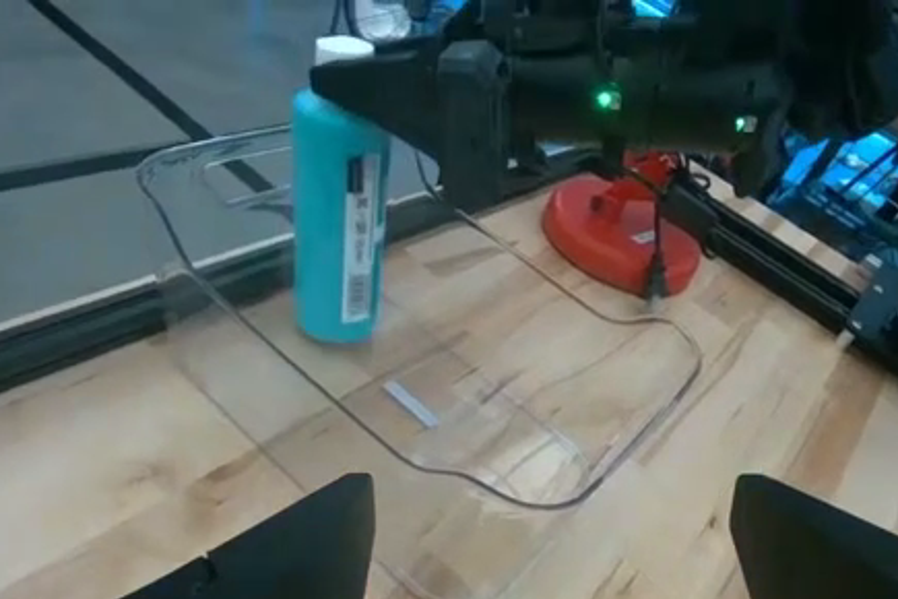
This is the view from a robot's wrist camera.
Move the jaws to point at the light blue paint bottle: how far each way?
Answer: That's 97 mm to the left and 26 mm up.
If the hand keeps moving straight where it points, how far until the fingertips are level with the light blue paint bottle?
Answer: 254 mm from the fingertips.
